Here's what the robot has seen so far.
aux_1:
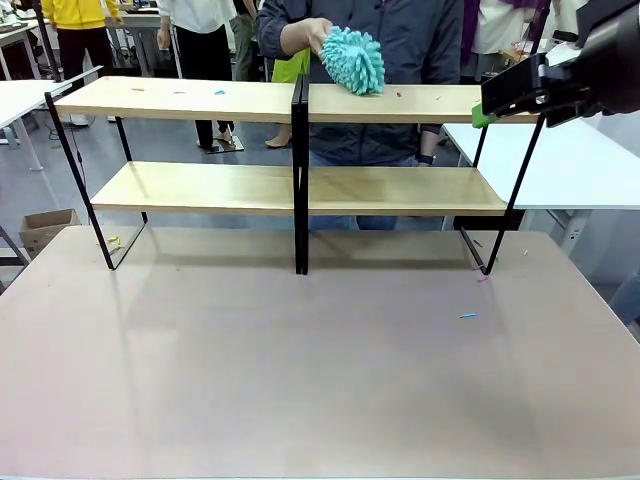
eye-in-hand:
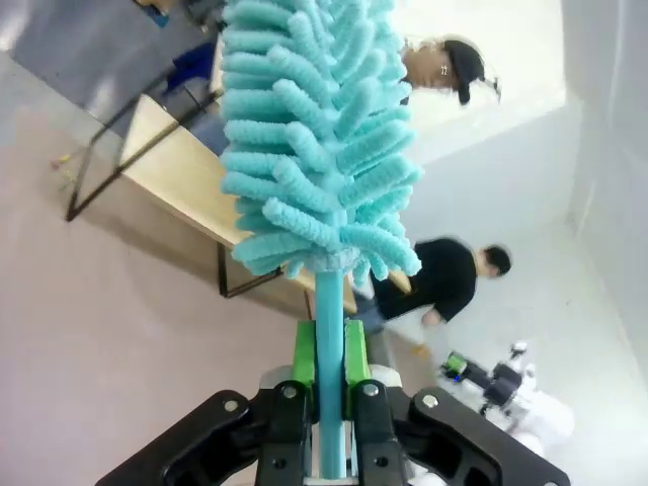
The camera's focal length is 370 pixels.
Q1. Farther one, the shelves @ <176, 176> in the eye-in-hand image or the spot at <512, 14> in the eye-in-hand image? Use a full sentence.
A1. Seen from the camera, of the shelves @ <176, 176> in the eye-in-hand image and the spot at <512, 14> in the eye-in-hand image the further one is the spot at <512, 14> in the eye-in-hand image.

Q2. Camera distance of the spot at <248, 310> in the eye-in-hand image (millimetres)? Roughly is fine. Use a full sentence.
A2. The depth at the spot at <248, 310> in the eye-in-hand image is 1027 millimeters.

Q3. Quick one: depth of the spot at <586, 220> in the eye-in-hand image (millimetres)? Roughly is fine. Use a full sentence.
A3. The range from the camera to the spot at <586, 220> in the eye-in-hand image is 2979 millimeters.

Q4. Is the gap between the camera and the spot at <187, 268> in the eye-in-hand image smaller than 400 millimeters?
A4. No.

